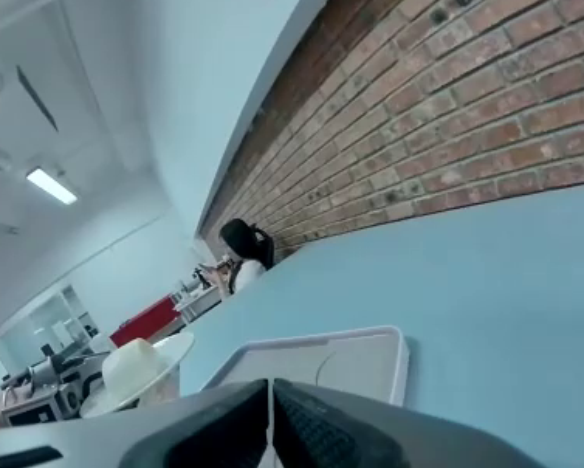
**Question:** Are the camera and the plate at pixel (367, 364) separated by more than 10 cm? Return JSON.
**Answer:** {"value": true}

**Question:** What margin of depth does the spot at (352, 182) have over the spot at (253, 361) in cm? Return JSON.
**Answer:** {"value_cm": 47.1}

**Question:** What is the direct line distance between the plate at pixel (367, 364) and the spot at (253, 361) in cm? Return JSON.
**Answer:** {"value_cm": 21.9}

**Question:** Along the viewing direction, how far away is the spot at (428, 408) in cm? Return JSON.
**Answer:** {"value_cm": 16.4}

**Question:** i need the depth for the spot at (154, 196)
In cm, please. Return JSON.
**Answer:** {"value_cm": 376.4}

**Question:** depth check: the spot at (309, 242) vs the spot at (267, 216), which is farther
Return JSON.
**Answer:** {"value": "spot at (267, 216)"}

**Question:** The spot at (267, 216) and the spot at (352, 182): distance in cm? Return JSON.
**Answer:** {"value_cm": 78.3}

**Question:** What is the distance between the camera and the spot at (273, 56) in cm? Return JSON.
**Answer:** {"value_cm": 66.0}

